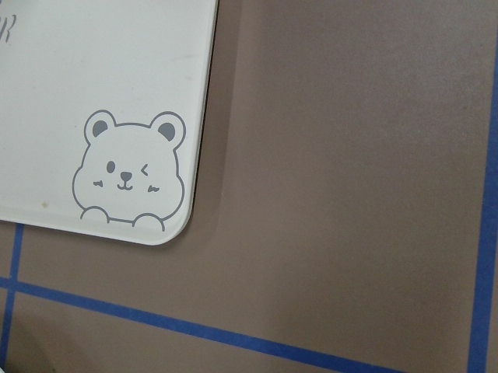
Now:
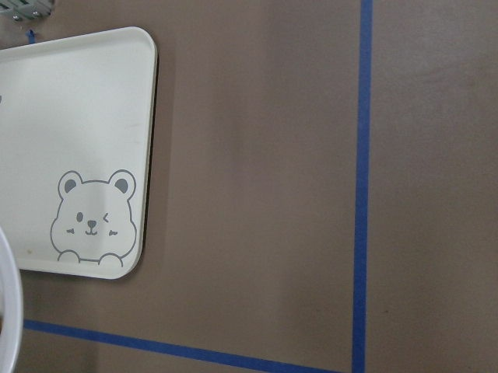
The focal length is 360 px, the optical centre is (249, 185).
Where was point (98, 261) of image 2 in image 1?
[132, 222]
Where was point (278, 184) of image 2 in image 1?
[378, 141]
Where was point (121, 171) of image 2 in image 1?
[167, 113]
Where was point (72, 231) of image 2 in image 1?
[101, 183]
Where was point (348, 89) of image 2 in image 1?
[485, 22]
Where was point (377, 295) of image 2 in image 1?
out of view
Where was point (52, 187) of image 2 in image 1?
[76, 129]
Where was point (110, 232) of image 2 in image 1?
[150, 188]
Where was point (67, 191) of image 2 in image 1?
[95, 135]
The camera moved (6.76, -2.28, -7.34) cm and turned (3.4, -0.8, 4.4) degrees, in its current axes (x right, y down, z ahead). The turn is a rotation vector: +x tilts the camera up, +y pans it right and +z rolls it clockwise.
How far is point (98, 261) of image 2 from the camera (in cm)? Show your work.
Same point in image 1: (132, 222)
Lens distortion: small
Without the rotation = (132, 222) rotated by (-3.4, 0.8, -4.4) degrees = (141, 252)
Parallax in x = 141 - 98 = 43 px
Pixels from centre = 141 - 249 = -108 px
Depth = (focal length · move right - pixels from centre · move ahead) / parallax = (360 · 6.76 - (-108) · (-7.34)) / 43 = (2433.6 - 792.72) / 43 = 1640.88 / 43 = 38.2 cm
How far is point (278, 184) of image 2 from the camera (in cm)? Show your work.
Same point in image 1: (378, 141)
Lens distortion: small
Without the rotation = (378, 141) rotated by (-3.4, 0.8, -4.4) degrees = (380, 152)
Parallax in x = 380 - 278 = 102 px
Pixels from centre = 380 - 249 = 131 px
Depth = (focal length · move right - pixels from centre · move ahead) / parallax = (360 · 6.76 - 131 · (-7.34)) / 102 = (2433.6 - (-961.54)) / 102 = 3395.14 / 102 = 33.3 cm
